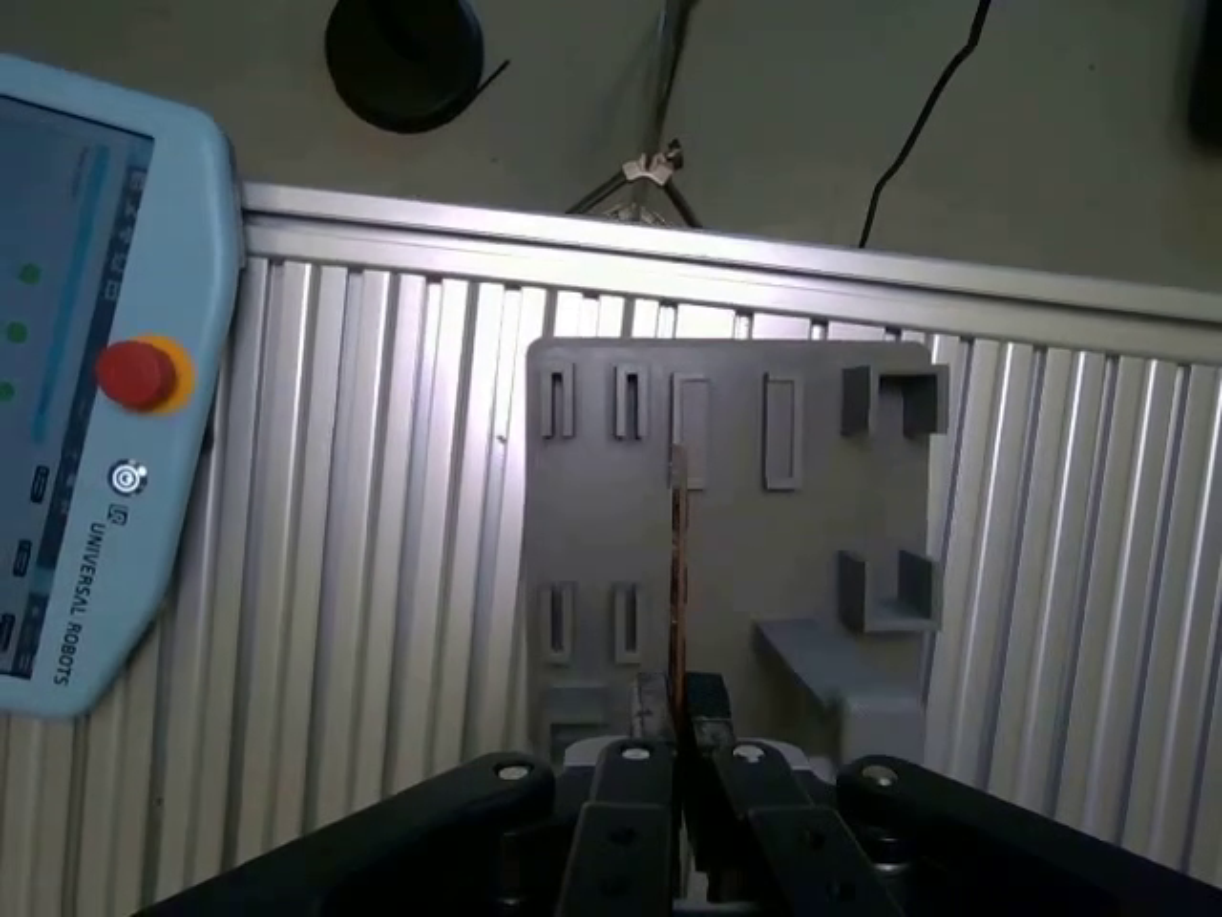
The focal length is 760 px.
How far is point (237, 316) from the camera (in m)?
0.376
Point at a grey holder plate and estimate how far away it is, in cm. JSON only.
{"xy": [762, 554], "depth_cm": 38.7}
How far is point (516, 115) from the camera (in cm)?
115.4
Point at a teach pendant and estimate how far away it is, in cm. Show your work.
Location: (75, 381)
Endpoints: (121, 86), (121, 667)
Size in pixels = 667 - 86 = 581 px
Actual size ≈ 26.8 cm
Distance = focal length · actual size / size in pixels = 760 · 26.8 / 581 = 35.1 cm
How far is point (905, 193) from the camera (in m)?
1.182
